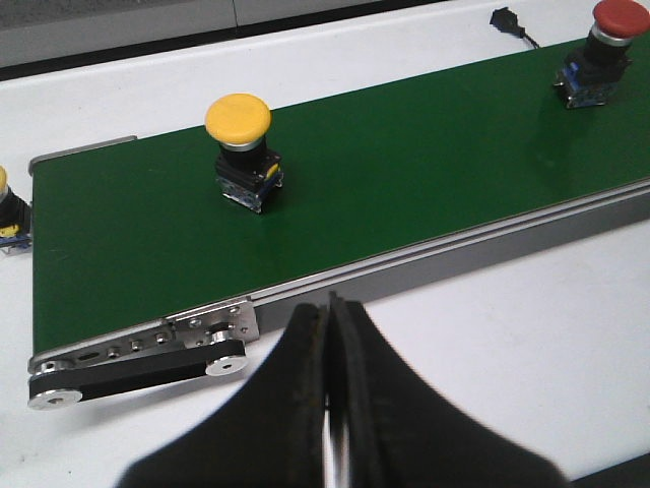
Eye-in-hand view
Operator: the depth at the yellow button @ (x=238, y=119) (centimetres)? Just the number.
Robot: 28.5
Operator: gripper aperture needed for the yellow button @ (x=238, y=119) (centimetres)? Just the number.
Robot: 3.7
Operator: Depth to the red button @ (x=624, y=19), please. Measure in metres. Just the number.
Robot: 0.337
